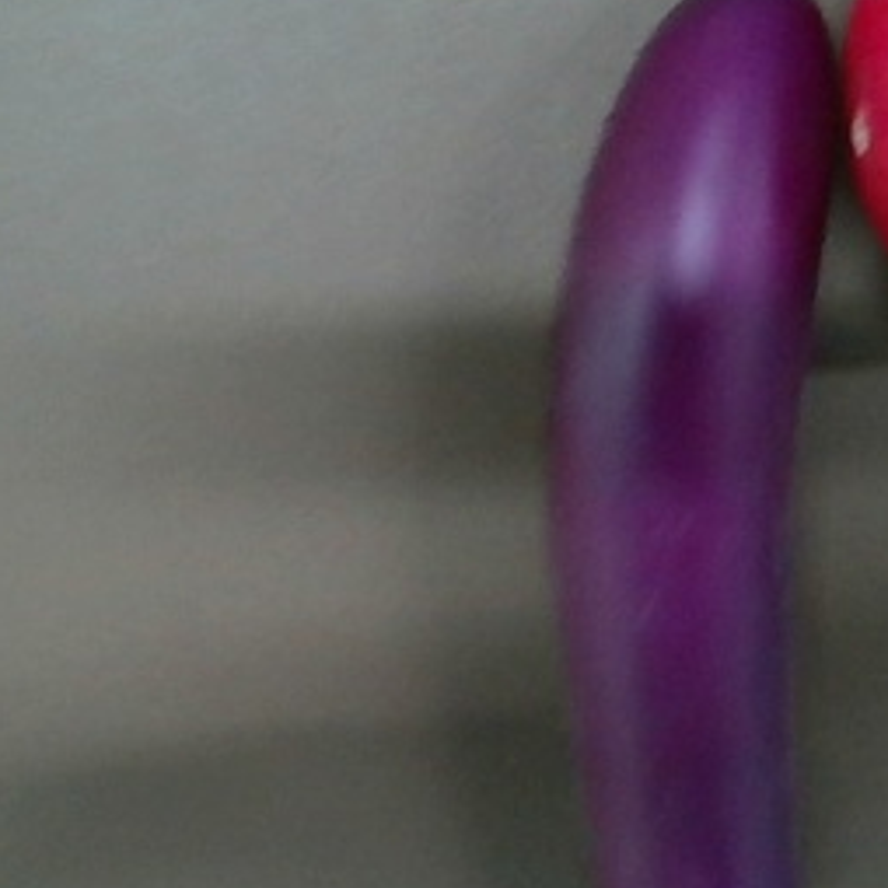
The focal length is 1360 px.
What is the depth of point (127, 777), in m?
0.257
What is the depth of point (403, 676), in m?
0.254
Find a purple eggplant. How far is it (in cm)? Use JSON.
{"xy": [690, 302], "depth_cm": 20.3}
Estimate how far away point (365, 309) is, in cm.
23.7
